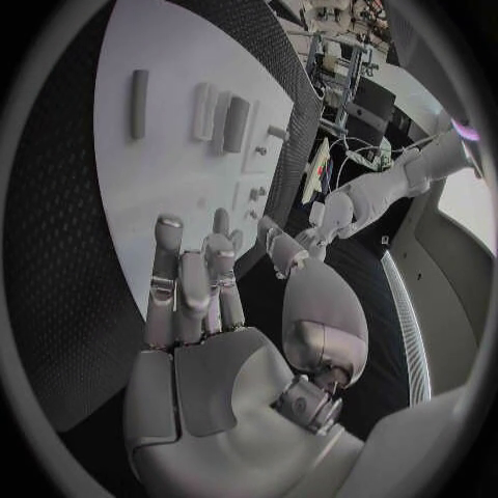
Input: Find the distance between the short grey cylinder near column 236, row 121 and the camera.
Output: 6 inches
